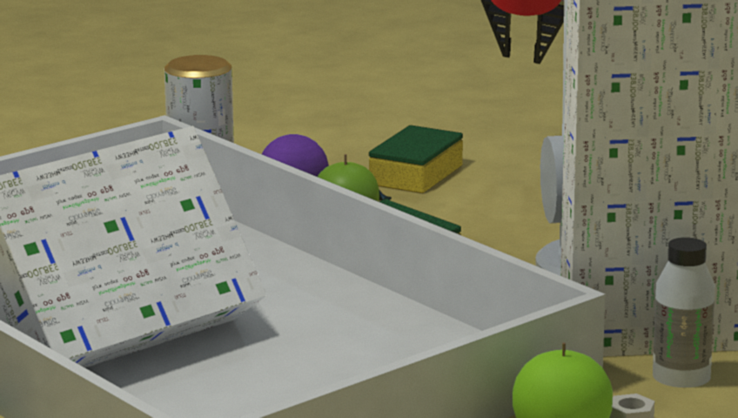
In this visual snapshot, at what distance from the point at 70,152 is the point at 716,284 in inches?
25.61

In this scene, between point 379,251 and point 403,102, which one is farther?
point 403,102

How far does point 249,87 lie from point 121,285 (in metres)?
0.771

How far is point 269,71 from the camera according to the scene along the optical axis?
263.8 centimetres

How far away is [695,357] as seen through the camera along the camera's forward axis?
1.823m

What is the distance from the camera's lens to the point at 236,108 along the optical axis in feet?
8.241

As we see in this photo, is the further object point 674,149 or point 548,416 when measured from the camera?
point 674,149

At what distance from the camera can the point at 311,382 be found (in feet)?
6.027

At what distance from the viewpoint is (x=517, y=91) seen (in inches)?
100.96

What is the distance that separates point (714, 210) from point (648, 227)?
5.5 centimetres

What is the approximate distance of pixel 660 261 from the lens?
1.862 m

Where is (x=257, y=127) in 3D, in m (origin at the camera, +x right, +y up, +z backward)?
(-0.119, 0.087, -2.450)

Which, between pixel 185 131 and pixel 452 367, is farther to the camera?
pixel 185 131

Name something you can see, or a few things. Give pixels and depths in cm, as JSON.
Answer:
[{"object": "bottle", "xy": [684, 316], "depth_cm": 181.0}]

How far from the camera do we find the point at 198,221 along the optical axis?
190.1 centimetres

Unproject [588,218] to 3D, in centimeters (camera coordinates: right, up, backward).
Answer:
(17.6, -0.7, -184.3)

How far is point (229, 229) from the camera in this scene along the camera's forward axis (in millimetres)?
1914

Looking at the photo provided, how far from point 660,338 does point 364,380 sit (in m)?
0.284
